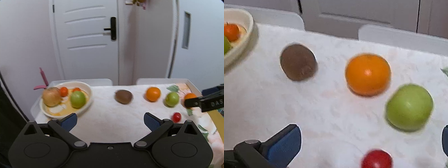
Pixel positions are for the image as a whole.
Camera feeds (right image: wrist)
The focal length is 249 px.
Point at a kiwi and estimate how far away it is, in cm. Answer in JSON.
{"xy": [298, 62], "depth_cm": 33.4}
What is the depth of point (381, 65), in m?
0.309
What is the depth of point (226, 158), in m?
0.079
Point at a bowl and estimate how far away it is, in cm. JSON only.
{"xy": [249, 31], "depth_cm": 39.0}
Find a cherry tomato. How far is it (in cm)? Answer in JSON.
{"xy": [376, 165], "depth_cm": 22.8}
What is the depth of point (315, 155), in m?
0.262
